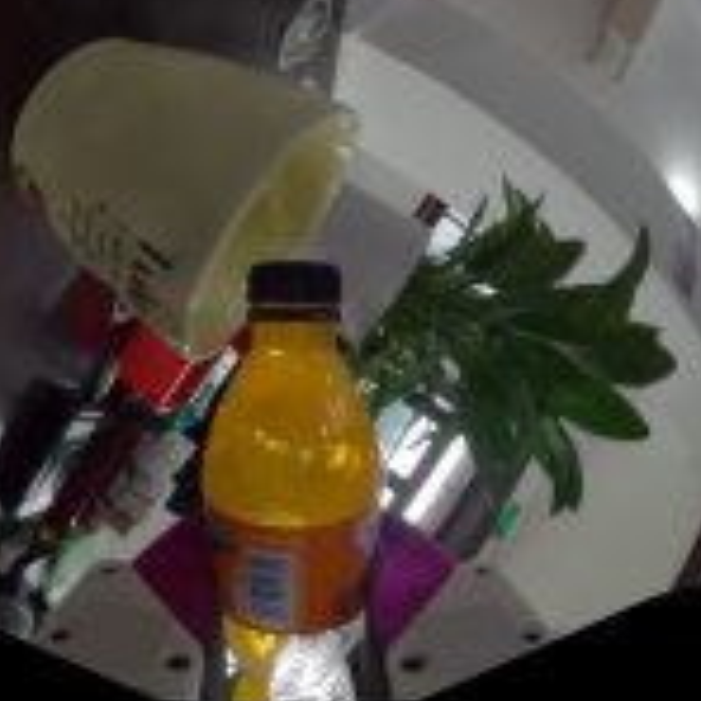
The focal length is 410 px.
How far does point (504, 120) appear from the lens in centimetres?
90.5

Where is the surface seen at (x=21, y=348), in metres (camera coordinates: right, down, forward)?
(-0.164, 0.000, 0.160)

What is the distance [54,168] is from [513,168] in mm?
1175

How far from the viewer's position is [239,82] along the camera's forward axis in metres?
0.086

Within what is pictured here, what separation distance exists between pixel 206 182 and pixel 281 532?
87 mm

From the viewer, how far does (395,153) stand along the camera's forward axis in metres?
1.271

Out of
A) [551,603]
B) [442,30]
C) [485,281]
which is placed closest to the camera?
[485,281]

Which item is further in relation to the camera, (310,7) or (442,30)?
(442,30)

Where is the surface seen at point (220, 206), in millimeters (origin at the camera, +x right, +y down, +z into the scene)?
(-26, -30, 79)

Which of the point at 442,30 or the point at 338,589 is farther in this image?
the point at 442,30

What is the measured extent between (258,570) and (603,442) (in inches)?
152.19

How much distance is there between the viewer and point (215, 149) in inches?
3.10

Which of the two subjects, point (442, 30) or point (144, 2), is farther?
point (442, 30)

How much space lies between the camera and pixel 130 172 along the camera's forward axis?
0.263 ft

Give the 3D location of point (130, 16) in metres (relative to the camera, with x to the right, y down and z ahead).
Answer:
(-0.073, -0.120, 0.094)

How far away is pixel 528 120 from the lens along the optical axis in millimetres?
918

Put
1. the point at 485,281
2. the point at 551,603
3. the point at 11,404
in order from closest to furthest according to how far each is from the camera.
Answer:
the point at 11,404, the point at 485,281, the point at 551,603

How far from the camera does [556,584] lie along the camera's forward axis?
247.8 cm

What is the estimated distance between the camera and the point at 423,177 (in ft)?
4.261

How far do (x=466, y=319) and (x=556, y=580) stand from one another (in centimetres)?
314.1

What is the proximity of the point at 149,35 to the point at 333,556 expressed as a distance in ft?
0.634

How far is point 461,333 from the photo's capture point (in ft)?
1.407

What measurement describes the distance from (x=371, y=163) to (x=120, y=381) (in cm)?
324.7
